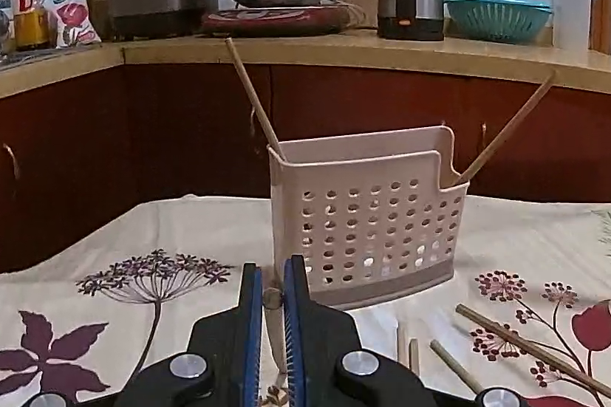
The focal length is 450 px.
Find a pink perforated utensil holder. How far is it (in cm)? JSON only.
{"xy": [368, 208], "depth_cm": 36.9}
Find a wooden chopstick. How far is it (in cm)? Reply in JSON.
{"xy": [470, 382], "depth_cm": 29.6}
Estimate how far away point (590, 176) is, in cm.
68.1
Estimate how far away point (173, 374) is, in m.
0.072
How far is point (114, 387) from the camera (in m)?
0.306
